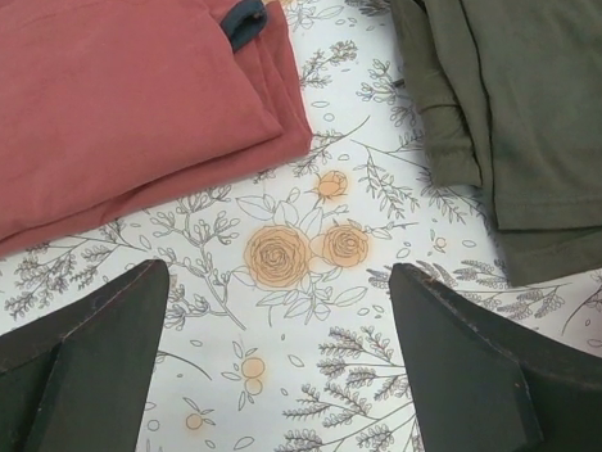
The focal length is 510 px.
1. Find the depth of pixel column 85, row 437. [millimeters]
93mm
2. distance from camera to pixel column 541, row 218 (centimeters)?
28.6cm
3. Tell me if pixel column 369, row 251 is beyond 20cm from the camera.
yes
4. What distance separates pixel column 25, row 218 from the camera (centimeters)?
28.3cm
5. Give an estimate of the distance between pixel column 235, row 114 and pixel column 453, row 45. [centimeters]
13.6cm
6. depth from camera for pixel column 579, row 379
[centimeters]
6.8cm
